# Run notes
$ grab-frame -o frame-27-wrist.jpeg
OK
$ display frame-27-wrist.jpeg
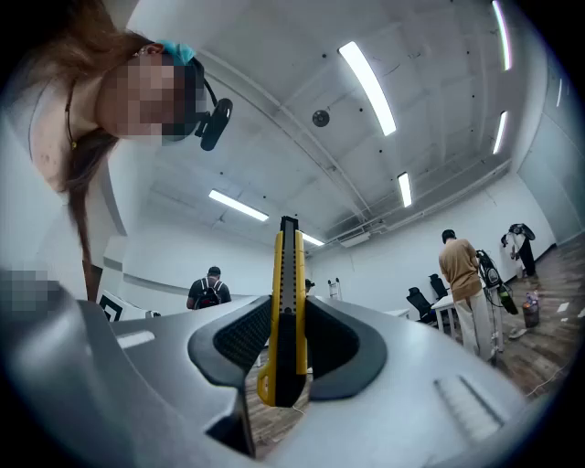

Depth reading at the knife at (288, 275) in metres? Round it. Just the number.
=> 0.1
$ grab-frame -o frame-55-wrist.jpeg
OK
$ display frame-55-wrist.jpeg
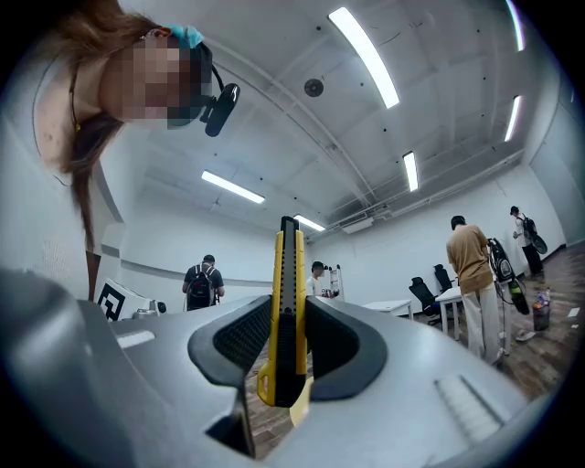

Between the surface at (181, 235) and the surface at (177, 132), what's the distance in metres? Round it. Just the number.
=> 1.9
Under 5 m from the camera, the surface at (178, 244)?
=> yes
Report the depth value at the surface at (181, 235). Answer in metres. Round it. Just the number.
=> 2.4
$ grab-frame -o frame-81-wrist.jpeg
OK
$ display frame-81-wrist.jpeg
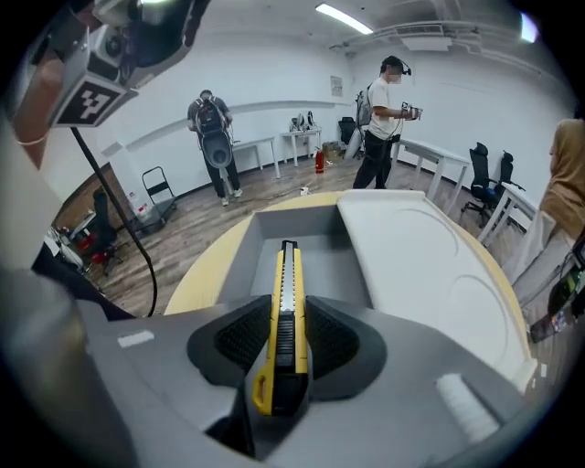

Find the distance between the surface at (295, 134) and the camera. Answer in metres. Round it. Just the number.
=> 2.3
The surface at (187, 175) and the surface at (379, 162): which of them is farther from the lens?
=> surface at (187, 175)
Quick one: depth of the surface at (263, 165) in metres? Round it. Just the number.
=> 2.7
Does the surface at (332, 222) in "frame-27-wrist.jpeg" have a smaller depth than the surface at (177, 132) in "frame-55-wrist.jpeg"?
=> no
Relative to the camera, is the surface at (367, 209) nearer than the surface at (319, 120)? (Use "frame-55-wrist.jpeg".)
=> no
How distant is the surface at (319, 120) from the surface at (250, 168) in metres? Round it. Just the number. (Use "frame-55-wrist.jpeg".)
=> 1.4
